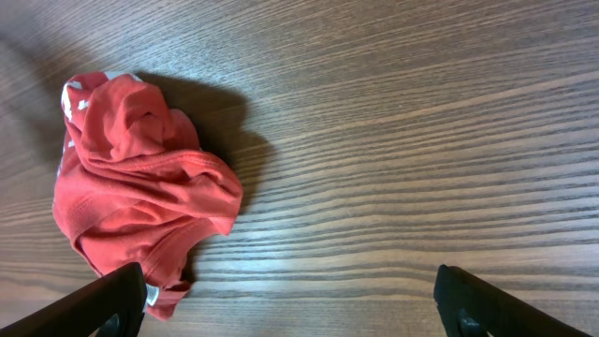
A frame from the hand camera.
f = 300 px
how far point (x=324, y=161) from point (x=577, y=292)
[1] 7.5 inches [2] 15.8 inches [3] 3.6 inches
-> [1]
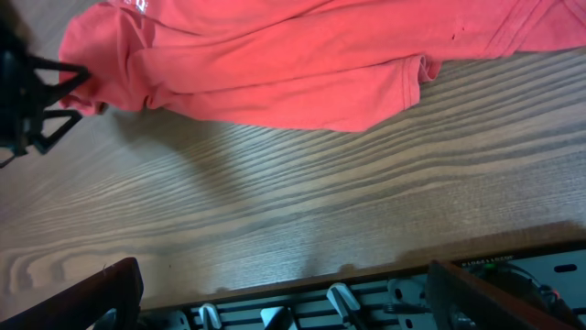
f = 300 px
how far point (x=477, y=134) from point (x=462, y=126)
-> 0.6 inches
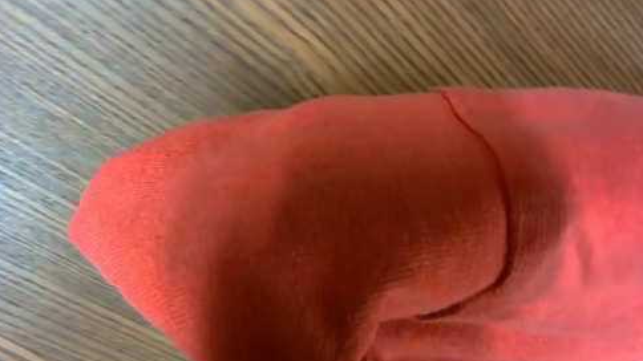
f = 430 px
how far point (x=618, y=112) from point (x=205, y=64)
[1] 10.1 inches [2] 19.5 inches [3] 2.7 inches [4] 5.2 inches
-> [4]
